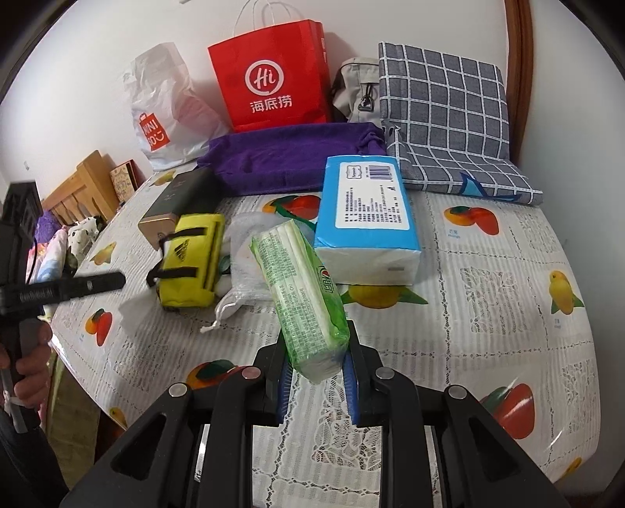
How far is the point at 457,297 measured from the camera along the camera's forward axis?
205mm

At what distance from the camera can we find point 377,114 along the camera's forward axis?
0.397 metres

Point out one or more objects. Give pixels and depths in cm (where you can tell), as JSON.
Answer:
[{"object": "white mesh bag", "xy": [244, 269]}, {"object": "checked cushion", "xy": [445, 117], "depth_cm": 32.9}, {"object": "blue tissue pack", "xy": [365, 218], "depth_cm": 20.4}, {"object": "red paper bag", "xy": [273, 74], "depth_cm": 37.0}, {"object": "green tissue pack", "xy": [300, 293], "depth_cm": 9.3}, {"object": "white plastic bag", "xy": [168, 109], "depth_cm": 36.0}]

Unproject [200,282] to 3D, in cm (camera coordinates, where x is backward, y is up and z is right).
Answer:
(-20.9, -1.6, -11.1)

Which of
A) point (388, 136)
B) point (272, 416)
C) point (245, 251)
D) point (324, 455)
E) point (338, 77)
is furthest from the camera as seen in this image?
point (338, 77)

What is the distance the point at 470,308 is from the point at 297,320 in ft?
0.613

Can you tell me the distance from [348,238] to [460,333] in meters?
0.132

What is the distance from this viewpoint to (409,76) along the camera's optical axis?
302mm

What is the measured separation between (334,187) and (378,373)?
20.2 cm

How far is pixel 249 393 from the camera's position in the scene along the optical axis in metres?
0.068

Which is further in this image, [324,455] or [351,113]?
[351,113]

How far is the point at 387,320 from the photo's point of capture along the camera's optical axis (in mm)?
203

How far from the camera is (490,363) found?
158 millimetres

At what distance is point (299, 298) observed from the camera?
0.092 meters

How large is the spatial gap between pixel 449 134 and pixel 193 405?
1.608 feet

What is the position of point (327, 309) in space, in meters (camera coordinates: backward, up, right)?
(-0.091, -0.017, 0.004)

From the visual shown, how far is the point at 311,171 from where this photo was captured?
1.027ft

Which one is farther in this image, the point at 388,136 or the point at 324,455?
the point at 388,136
